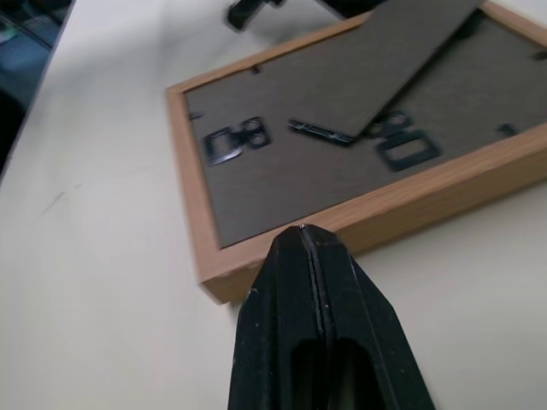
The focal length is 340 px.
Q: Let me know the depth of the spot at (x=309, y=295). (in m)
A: 0.065
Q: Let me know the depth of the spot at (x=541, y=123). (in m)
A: 0.116
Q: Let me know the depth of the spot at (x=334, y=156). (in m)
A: 0.127
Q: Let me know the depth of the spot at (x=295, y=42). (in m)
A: 0.183
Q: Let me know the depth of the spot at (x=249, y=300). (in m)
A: 0.070
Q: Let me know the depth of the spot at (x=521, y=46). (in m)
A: 0.143
